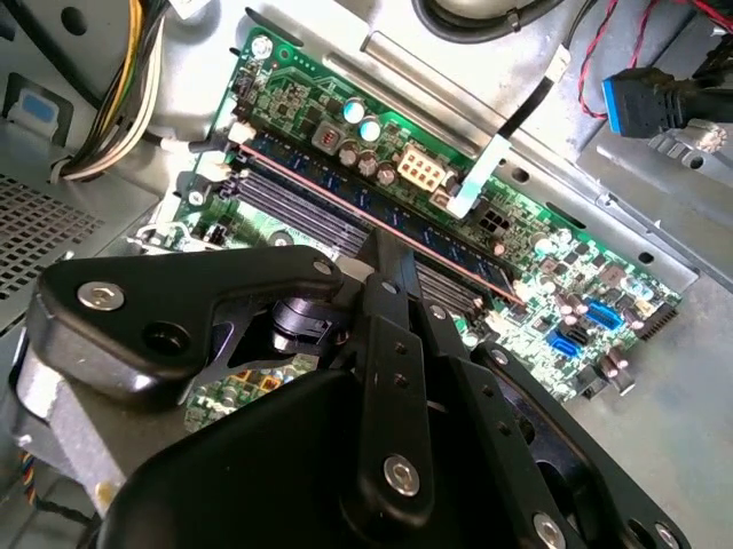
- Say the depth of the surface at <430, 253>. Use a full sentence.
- Seen from the camera, the surface at <430, 253> lies at a depth of 19 centimetres.
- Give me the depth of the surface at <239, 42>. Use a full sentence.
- The camera is separated from the surface at <239, 42> by 19 centimetres.
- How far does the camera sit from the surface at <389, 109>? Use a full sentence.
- The distance from the camera to the surface at <389, 109> is 19 centimetres.
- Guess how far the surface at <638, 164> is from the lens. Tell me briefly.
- The depth at the surface at <638, 164> is 17 centimetres.
